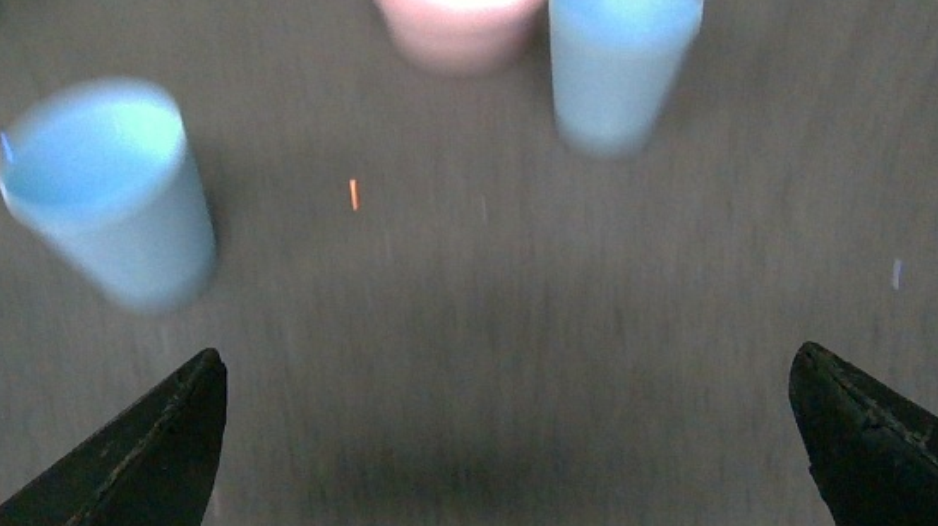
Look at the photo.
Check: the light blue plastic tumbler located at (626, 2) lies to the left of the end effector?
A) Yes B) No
B
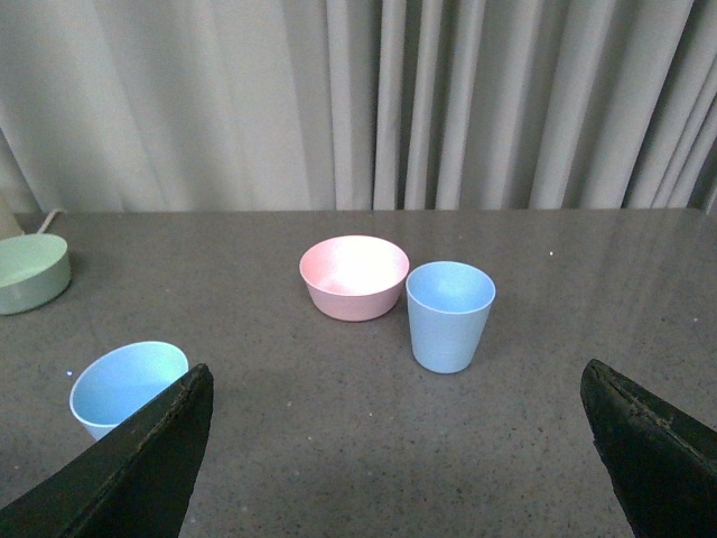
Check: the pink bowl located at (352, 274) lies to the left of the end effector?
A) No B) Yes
B
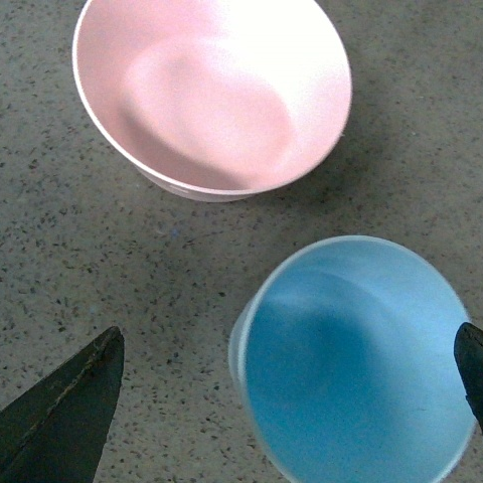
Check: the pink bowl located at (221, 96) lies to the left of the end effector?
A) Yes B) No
A
